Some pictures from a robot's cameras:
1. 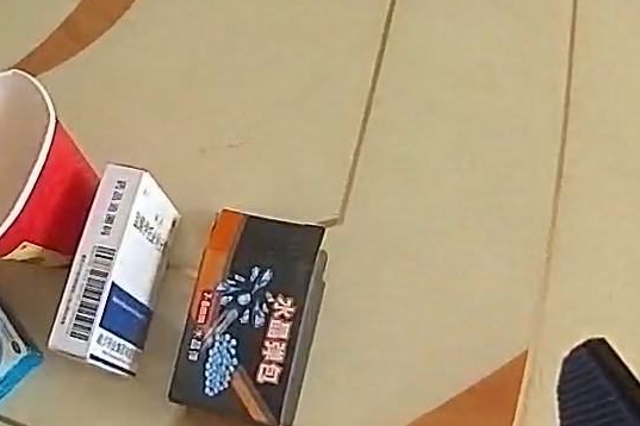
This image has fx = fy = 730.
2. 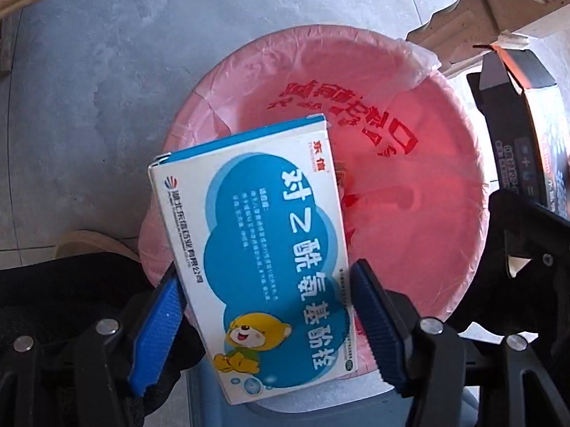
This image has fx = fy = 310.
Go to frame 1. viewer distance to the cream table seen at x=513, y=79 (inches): 14.3
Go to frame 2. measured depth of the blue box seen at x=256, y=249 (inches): 4.1
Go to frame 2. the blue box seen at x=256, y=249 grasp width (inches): 2.4
